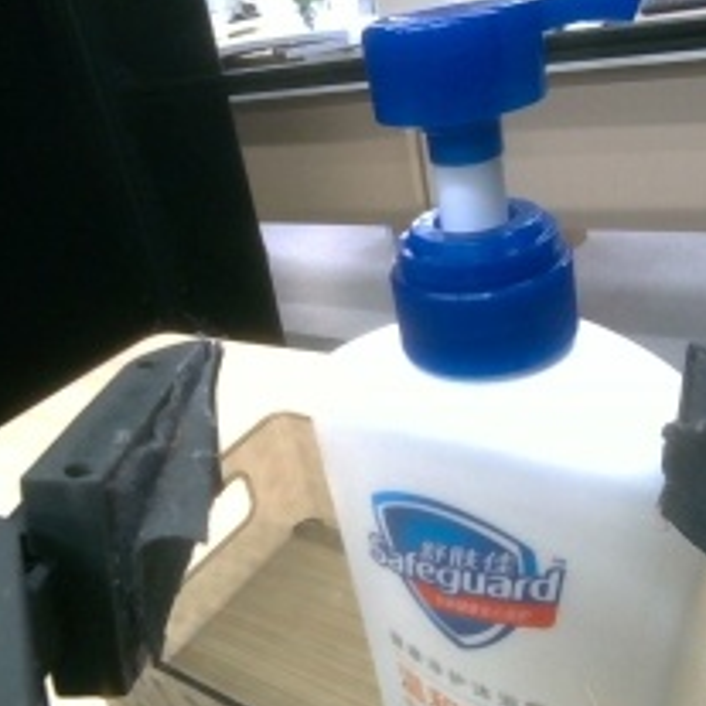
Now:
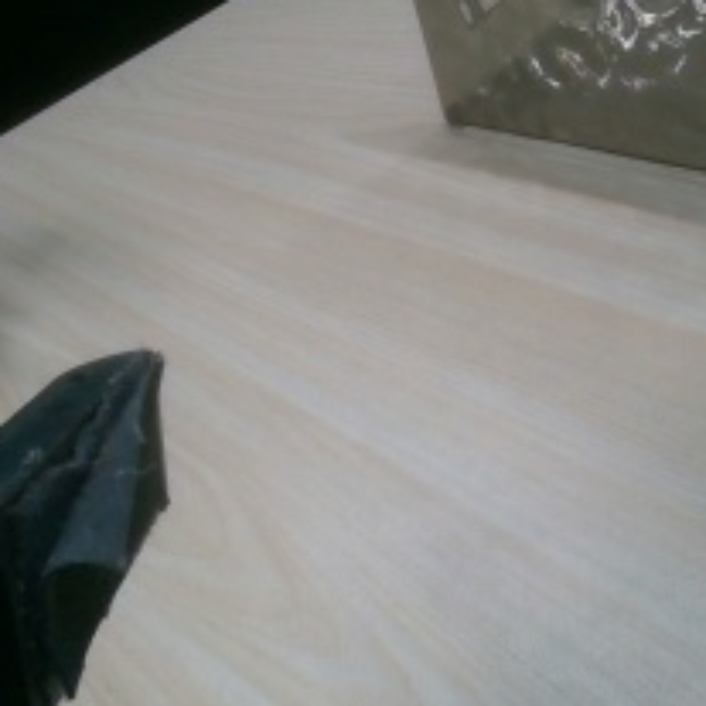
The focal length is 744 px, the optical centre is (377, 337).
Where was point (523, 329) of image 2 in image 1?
out of view
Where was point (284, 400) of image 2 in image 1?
out of view
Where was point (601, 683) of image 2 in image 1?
out of view
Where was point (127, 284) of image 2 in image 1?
out of view
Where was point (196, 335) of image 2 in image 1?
out of view
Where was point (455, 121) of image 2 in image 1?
out of view
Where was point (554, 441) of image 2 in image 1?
out of view
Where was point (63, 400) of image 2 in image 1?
on the gripper
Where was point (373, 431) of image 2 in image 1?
out of view
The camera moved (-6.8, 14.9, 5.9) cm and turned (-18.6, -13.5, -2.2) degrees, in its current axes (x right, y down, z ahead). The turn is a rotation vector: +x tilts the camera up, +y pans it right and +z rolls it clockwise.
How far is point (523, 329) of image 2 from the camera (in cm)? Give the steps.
Same point in image 1: out of view, so can't triangulate
Estimated depth ≈ 22.9 cm
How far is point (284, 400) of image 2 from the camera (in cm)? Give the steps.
Same point in image 1: out of view, so can't triangulate
Estimated depth ≈ 23.7 cm
